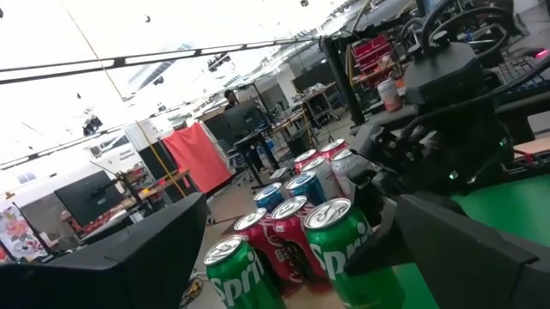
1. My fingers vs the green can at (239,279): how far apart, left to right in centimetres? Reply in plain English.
5.5 centimetres to the left to line up with the green can at (239,279).
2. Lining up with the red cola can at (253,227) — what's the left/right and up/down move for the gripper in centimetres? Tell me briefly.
Jog 4.5 centimetres to the left and 16.6 centimetres down.
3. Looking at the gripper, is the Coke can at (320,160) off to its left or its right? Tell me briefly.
Right, I think.
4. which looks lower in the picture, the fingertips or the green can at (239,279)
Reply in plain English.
The green can at (239,279) is lower in the picture.
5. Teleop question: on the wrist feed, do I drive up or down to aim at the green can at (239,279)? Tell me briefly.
Direction: down.
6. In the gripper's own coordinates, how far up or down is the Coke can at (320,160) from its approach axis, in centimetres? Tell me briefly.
Go 12.4 centimetres down.
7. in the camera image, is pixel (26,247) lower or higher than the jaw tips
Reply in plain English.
Pixel (26,247) is lower in the camera image.
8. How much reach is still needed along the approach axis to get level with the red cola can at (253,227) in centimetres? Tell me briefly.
Still 23.1 centimetres.
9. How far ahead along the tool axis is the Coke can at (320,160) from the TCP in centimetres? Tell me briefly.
Still 38.3 centimetres.
